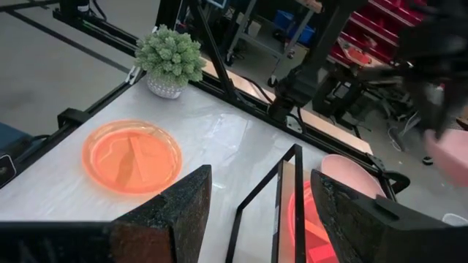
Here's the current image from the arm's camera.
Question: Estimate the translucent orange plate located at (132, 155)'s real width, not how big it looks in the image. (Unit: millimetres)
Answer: 153

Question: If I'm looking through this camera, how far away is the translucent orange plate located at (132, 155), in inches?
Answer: 15.6

